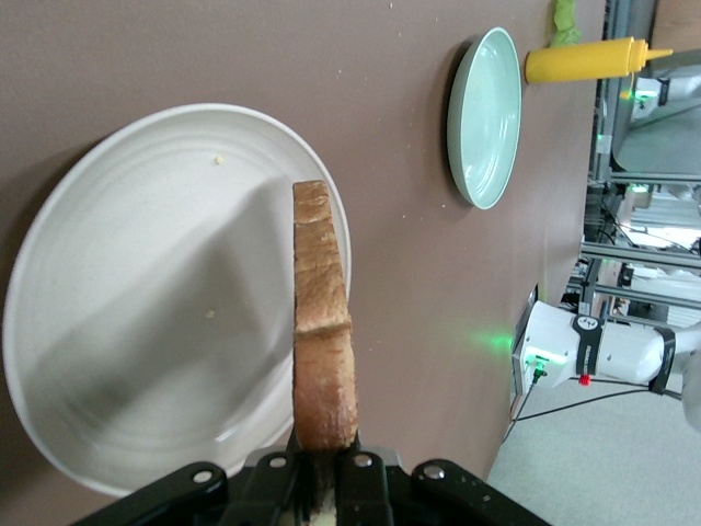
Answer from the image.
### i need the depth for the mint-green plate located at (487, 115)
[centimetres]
52.6 cm.

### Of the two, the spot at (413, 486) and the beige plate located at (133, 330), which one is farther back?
The beige plate located at (133, 330).

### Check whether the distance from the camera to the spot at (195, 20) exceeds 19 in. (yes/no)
No.

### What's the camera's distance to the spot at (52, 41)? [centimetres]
16.6 cm.

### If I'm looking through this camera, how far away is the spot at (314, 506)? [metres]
0.130 m.

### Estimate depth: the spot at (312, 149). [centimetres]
29.4 cm.

